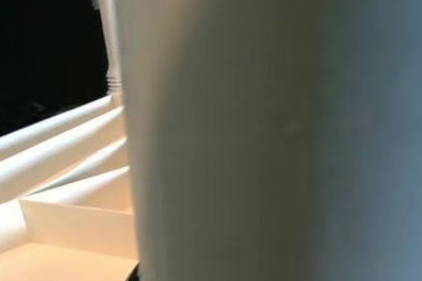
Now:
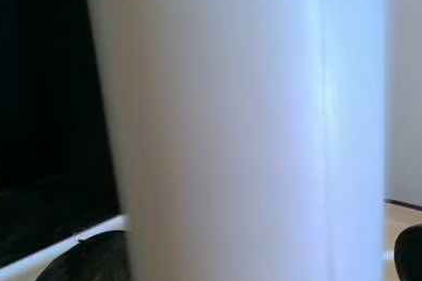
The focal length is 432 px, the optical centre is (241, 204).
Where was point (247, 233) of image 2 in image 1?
out of view
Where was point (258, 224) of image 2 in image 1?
out of view
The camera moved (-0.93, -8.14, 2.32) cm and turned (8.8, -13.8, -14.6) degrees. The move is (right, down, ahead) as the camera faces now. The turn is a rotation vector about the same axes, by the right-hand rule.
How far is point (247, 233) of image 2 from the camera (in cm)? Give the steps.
Same point in image 1: out of view, so can't triangulate
Depth ≈ 6.3 cm
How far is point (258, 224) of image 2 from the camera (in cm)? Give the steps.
Same point in image 1: out of view, so can't triangulate
Depth ≈ 6.3 cm
